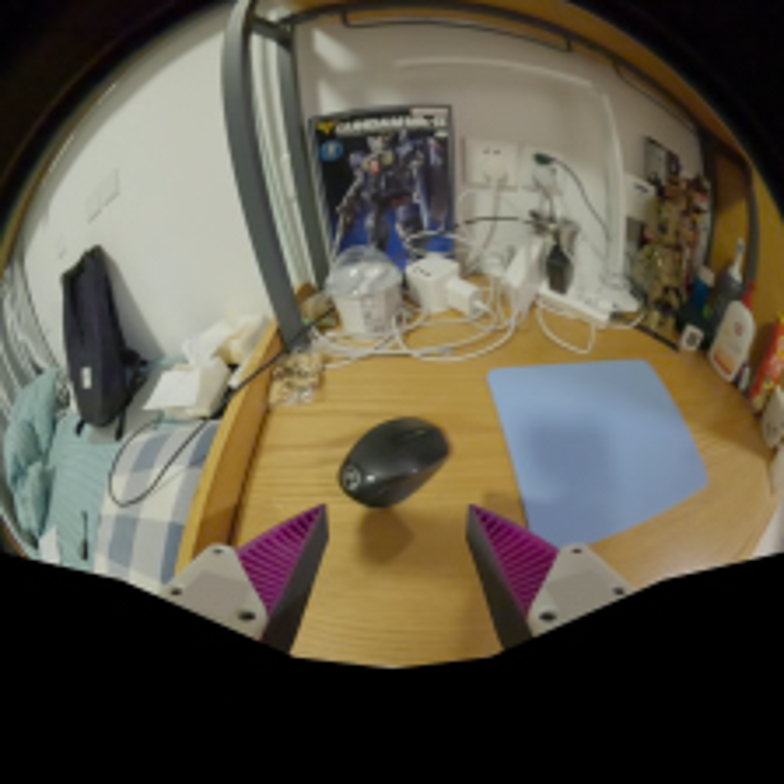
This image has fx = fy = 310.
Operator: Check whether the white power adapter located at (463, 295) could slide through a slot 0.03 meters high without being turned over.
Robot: Nope.
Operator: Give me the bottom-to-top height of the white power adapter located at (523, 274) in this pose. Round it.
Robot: It stands 0.10 meters high.
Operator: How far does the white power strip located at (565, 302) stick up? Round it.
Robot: It's 0.04 meters tall.
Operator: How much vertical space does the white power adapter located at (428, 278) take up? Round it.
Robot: I'd say 0.06 meters.
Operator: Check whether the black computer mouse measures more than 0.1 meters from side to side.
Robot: Nope.
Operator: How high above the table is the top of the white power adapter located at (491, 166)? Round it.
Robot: It reaches 0.22 meters.
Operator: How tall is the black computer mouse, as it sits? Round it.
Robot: I'd say 0.04 meters.
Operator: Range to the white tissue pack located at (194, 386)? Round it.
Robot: Estimated at 0.43 meters.
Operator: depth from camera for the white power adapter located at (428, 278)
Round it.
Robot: The camera is 0.39 meters from the white power adapter located at (428, 278).
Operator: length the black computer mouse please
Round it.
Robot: Maybe 0.09 meters.
